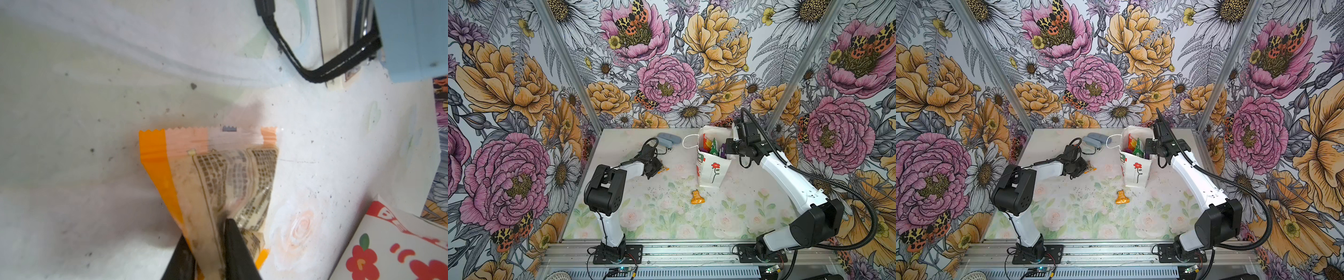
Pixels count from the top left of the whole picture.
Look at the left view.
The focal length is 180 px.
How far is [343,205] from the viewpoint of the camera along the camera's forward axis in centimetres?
23.0

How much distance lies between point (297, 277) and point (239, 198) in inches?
6.74

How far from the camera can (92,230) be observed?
0.079 m

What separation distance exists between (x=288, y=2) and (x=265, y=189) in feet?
0.364

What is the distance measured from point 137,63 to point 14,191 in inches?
2.48

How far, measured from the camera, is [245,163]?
0.294ft

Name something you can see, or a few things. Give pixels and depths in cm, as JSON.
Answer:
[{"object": "orange packet", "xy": [212, 174], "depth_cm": 7.7}, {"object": "tabletop", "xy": [72, 141], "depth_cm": 6.7}]

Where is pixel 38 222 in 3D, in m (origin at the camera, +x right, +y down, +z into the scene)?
(-0.072, 0.030, 0.067)

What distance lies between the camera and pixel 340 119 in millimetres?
186

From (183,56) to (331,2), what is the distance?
11.4 centimetres

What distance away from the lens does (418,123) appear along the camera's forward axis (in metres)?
0.350

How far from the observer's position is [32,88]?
58mm

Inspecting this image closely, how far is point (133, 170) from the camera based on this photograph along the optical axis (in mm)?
83

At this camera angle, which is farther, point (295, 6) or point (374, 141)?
point (374, 141)

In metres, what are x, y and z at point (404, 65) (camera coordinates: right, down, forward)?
(0.110, -0.043, 0.116)

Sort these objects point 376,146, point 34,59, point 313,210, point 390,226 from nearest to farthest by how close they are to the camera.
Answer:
point 34,59
point 313,210
point 390,226
point 376,146

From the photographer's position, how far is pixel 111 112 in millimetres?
73

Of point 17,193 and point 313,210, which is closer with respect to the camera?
point 17,193
